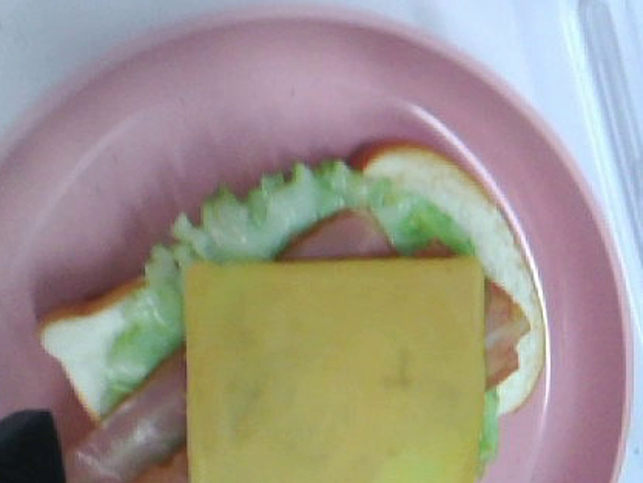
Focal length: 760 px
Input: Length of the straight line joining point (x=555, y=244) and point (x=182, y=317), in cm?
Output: 12.4 cm.
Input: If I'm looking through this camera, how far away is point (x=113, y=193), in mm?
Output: 212 mm.
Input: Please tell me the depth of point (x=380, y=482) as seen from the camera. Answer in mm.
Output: 210 mm.
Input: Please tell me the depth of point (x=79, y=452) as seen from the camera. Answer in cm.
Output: 19.2 cm.
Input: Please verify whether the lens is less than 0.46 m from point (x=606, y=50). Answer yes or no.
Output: Yes.
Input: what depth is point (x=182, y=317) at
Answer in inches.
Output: 7.8 in.
